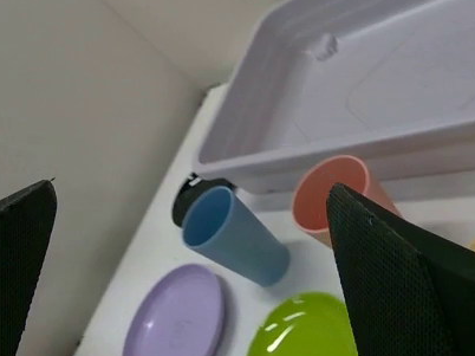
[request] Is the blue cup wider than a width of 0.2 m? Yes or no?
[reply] no
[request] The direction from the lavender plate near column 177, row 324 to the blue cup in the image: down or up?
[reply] up
